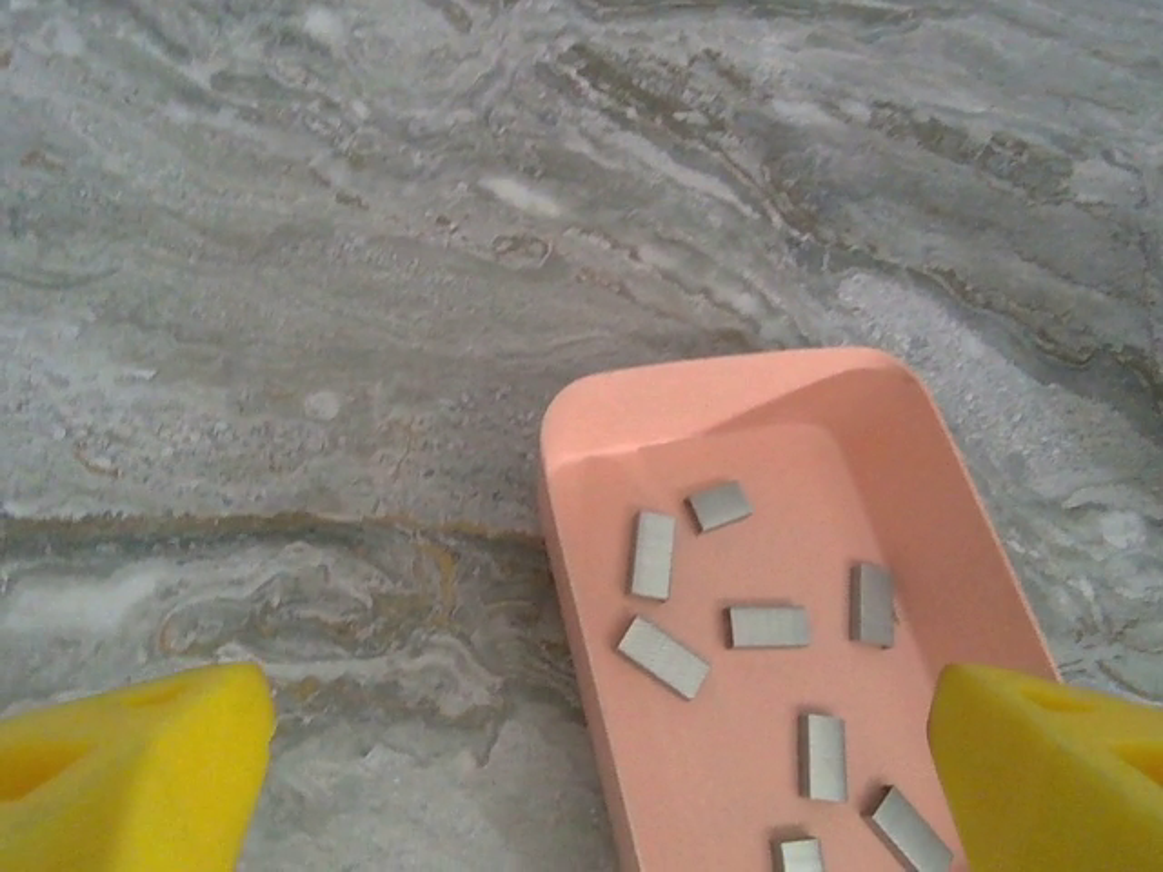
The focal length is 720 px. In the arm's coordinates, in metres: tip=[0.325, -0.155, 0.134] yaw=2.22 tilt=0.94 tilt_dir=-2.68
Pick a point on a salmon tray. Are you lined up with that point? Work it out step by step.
Salmon tray: pixel (586, 545)
Spot straight below the gripper: (491, 752)
Gap right in the image ≈ 0.025 m
Gap up in the image ≈ 0.059 m
Image right, in the arm's axes = (cos(yaw), sin(yaw)) = (cos(2.22), sin(2.22)) = (-0.605, 0.797)
Image up, in the arm's axes = (-sin(yaw), cos(yaw)) = (-0.797, -0.605)
Move = gap right × image right + gap up × image up = 0.025 × (-0.605, 0.797) + 0.059 × (-0.797, -0.605) = (-0.062, -0.016) m
New position = tip + move = (0.325, -0.155) + (-0.062, -0.016) = (0.263, -0.171) m
Length of the move = √((-0.062)² + (-0.016)²) = 0.064 m
Lined up (within 0.02 m)? 0.064 ≥ 0.02, so no
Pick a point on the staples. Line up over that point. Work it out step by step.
Staples: pixel (769, 627)
Spot straight below the gripper: (491, 752)
Gap right in the image ≈ 0.083 m
Gap up in the image ≈ 0.036 m
Image right, in the arm's axes = (cos(yaw), sin(yaw)) = (cos(2.22), sin(2.22)) = (-0.605, 0.797)
Image up, in the arm's axes = (-sin(yaw), cos(yaw)) = (-0.797, -0.605)
Move = gap right × image right + gap up × image up = 0.083 × (-0.605, 0.797) + 0.036 × (-0.797, -0.605) = (-0.079, 0.044) m
New position = tip + move = (0.325, -0.155) + (-0.079, 0.044) = (0.246, -0.111) m
Length of the move = √((-0.079)² + 0.044²) = 0.090 m
Lined up to begin with (within 0.02 m)? 0.090 ≥ 0.02, so no
